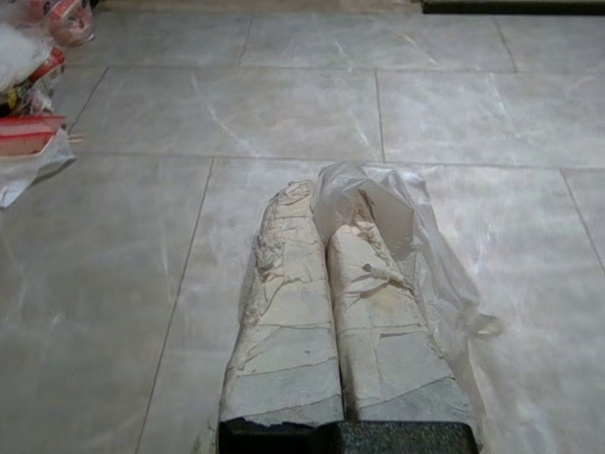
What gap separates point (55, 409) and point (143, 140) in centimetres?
67.7

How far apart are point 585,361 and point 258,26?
52.23 inches

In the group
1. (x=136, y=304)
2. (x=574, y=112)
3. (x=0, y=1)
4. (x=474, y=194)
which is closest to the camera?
(x=136, y=304)

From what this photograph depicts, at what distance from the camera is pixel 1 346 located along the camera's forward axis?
81.0 cm

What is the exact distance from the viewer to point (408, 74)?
1377mm

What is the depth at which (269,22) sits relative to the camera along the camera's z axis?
1598mm

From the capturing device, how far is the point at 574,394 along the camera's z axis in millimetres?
768

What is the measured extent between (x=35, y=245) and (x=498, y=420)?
92.1 centimetres

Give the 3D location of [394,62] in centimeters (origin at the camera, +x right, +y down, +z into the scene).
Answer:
(27.0, -48.6, 142.0)

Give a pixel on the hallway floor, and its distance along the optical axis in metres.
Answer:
[261, 113], 1.257 metres

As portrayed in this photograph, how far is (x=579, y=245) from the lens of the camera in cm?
96.8

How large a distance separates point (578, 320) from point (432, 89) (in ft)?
2.386

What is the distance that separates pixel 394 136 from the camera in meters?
1.194

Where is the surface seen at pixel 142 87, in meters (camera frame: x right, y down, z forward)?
(-0.465, -0.403, 1.346)

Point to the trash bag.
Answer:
(438, 274)

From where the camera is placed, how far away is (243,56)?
1.453m

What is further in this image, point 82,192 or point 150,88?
point 150,88

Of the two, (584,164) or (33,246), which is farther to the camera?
(584,164)

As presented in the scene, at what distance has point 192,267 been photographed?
0.925 metres
